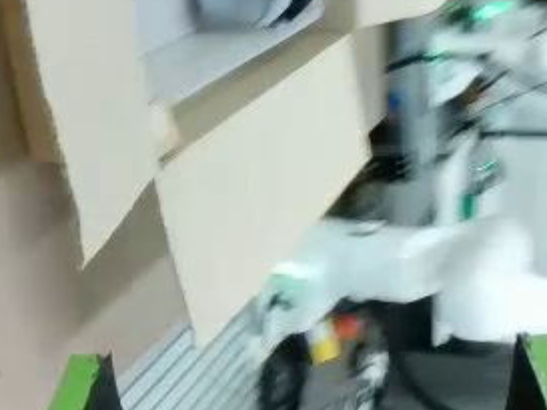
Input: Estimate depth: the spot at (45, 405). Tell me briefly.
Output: Depth: 19.1 inches.
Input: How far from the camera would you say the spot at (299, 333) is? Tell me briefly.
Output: Somewhere near 47.8 inches.
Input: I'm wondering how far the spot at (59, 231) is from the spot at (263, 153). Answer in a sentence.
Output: I get 6.3 inches.
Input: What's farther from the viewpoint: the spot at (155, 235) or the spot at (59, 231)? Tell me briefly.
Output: Looks like the spot at (155, 235).
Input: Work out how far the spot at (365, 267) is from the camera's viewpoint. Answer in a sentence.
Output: It's about 40.0 inches away.
